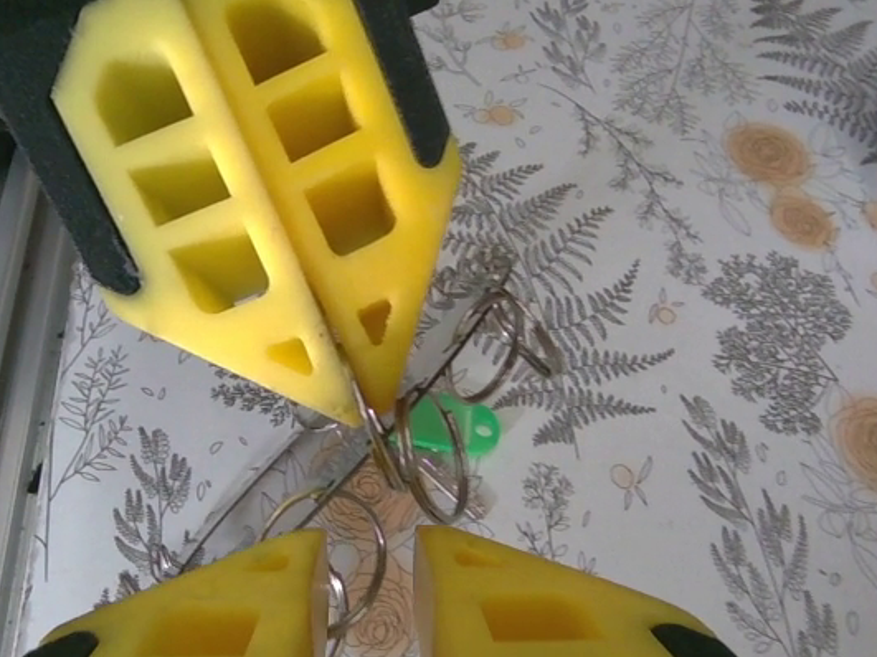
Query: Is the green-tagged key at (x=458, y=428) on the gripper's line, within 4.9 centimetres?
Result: nope
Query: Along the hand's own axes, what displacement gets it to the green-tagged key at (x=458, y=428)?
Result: 3.4 centimetres to the right, then 6.5 centimetres down, then 12.4 centimetres forward
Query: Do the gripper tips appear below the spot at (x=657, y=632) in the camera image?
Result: nope
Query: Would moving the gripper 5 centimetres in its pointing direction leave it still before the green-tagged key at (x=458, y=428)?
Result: yep
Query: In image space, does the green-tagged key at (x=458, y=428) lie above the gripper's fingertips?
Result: yep
